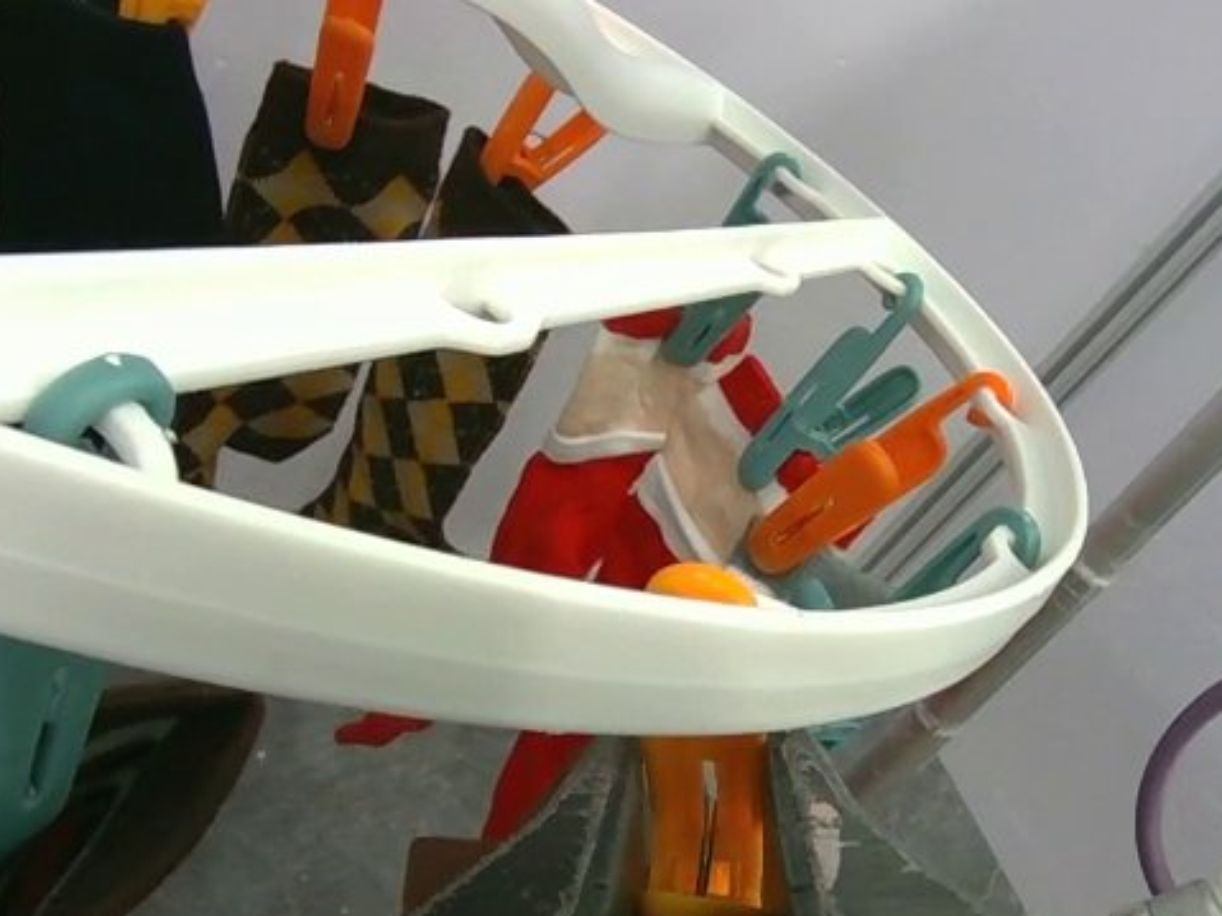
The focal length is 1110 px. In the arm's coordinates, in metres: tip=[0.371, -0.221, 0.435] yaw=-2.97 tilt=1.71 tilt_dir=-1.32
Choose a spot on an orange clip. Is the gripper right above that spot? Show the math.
Orange clip: pixel (886, 465)
Where the gripper would land: (704, 748)
Gap right in the picture ≈ 0.051 m
Gap up in the picture ≈ 0.110 m
Picture right, in the arm's axes = (cos(yaw), sin(yaw)) = (cos(-2.97), sin(-2.97)) = (-0.985, -0.171)
Picture up, in the arm's axes = (-sin(yaw), cos(yaw)) = (0.171, -0.985)
Move = gap right × picture right + gap up × picture up = 0.051 × (-0.985, -0.171) + 0.110 × (0.171, -0.985) = (-0.031, -0.117) m
Target = tip + move = (0.371, -0.221) + (-0.031, -0.117) = (0.340, -0.338) m
Distance to move = √((-0.031)² + (-0.117)²) = 0.121 m
Lined up (within 0.02 m)? 0.121 ≥ 0.02, so no
